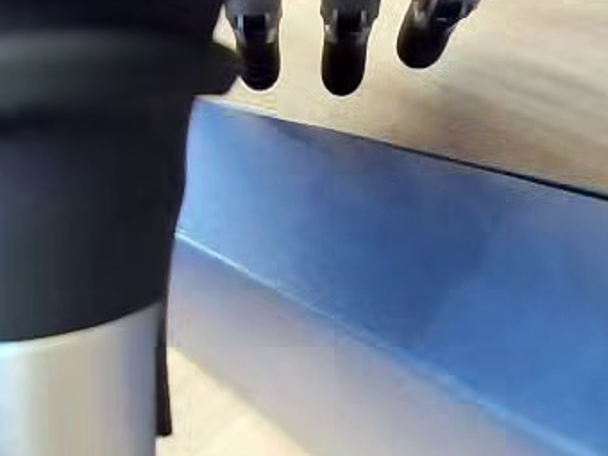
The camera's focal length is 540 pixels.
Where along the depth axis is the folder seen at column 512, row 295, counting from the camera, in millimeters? ~115 millimeters.
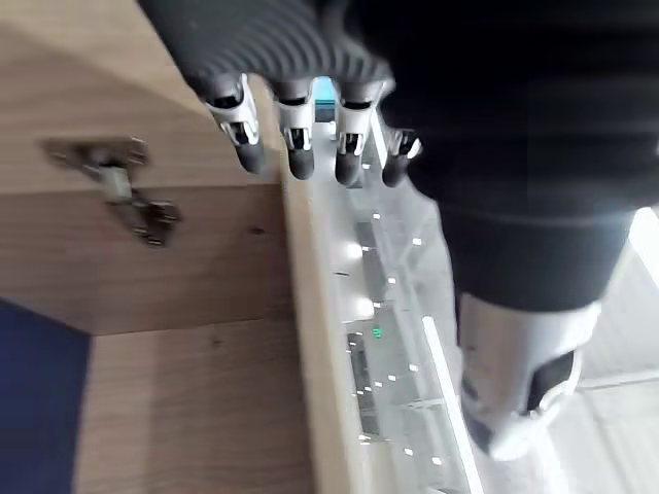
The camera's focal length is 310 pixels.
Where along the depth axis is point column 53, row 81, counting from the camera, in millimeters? ~124 millimeters.
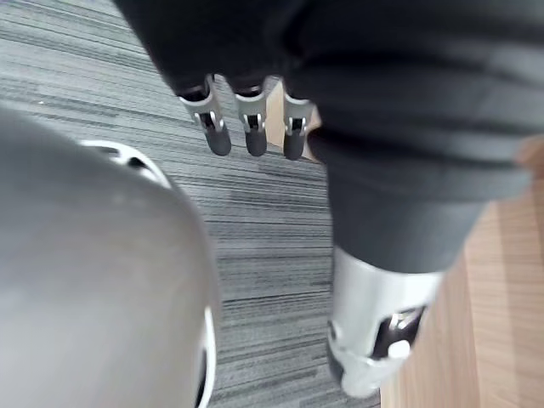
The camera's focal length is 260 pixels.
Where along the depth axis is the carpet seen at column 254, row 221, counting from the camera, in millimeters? ~634 millimeters.
